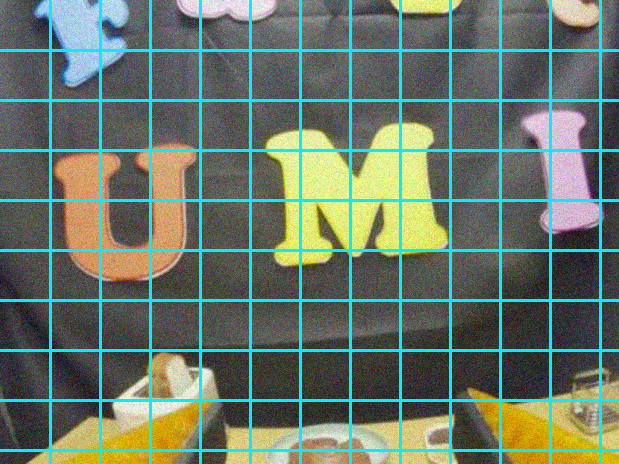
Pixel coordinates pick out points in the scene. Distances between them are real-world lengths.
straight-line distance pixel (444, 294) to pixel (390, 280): 4.5 inches
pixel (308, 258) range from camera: 36.3 inches
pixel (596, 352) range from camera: 35.6 inches
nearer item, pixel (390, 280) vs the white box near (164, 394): The white box near (164, 394)
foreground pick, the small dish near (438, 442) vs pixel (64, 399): The small dish near (438, 442)
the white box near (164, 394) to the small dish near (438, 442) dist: 18.0 inches
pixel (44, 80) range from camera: 37.5 inches
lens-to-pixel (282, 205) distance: 36.7 inches
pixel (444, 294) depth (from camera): 35.9 inches
